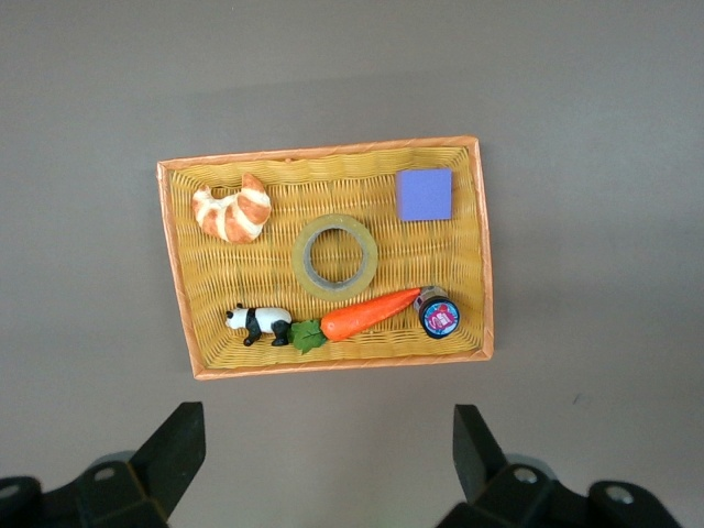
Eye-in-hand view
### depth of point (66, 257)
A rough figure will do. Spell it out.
Sixty centimetres

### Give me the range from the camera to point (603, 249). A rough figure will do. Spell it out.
Fifty-nine centimetres

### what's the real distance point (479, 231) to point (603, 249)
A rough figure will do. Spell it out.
Twenty-one centimetres

